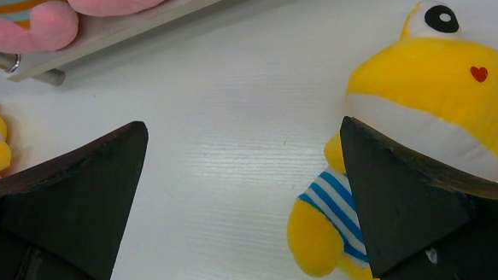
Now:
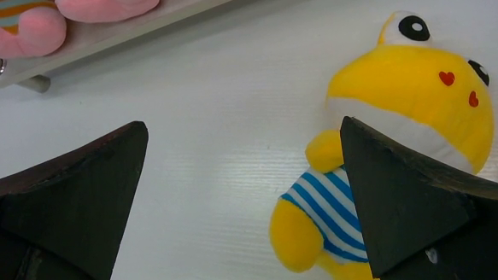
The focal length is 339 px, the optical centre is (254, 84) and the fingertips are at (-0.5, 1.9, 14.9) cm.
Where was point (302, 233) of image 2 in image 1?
[321, 236]
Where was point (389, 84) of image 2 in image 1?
[415, 81]
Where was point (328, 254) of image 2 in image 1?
[349, 258]
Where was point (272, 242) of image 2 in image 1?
[289, 245]
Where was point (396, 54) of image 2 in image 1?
[422, 47]
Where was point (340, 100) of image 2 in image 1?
[361, 96]
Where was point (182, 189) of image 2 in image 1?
[197, 185]
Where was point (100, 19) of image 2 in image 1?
[111, 12]
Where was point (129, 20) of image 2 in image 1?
[141, 13]
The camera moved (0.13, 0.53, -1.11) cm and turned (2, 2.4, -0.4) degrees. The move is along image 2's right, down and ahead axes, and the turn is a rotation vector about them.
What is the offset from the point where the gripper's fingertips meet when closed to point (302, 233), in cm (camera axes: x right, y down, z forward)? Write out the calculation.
Match in image 1: (321, 236)
Lens distortion: small
Corrected for the turn = (321, 236) rotated by (-2, -2.4, 0.4) degrees = (306, 250)
Parallax in y = 250 − 233 = 17 px
Pixels from centre = 250 − 84 = 166 px
Depth = (focal length × move down − pixels from centre × move ahead) ÷ parallax = (339 × 0.53 − 166 × (-1.11)) ÷ 17 = (179.67 − (-184.26)) ÷ 17 = 363.93 ÷ 17 = 21.4 cm
Right of the camera = (x − centre x) × depth ÷ focal length = (302 − 254) × 21.4 ÷ 339 = 3.0 cm
Down from the camera = (y − centre y) × depth ÷ focal length = (233 − 84) × 21.4 ÷ 339 = 9.4 cm
From the fingertips = (right, down, depth) − fingertips = (3.0, 9.4, 21.4) − (-0.5, 1.9, 14.9) = (3.5, 7.5, 6.5) cm
Between the fingers? no
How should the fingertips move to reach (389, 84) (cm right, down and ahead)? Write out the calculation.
Match in image 1: (415, 81)
Lens distortion: small, but the shift is too small to rely on once the turn is undone
Depth ≈ 21.7 cm
Right of the camera = (x − centre x) × depth ÷ focal length = (389 − 254) × 21.7 ÷ 339 = 8.6 cm
Down from the camera = (y − centre y) × depth ÷ focal length = (84 − 84) × 21.7 ÷ 339 = 0.0 cm
From the fingertips = (right, down, depth) − fingertips = (8.6, 0.0, 21.7) − (-0.5, 1.9, 14.9) = (9.1, -1.9, 6.8) cm
Between the fingers? no
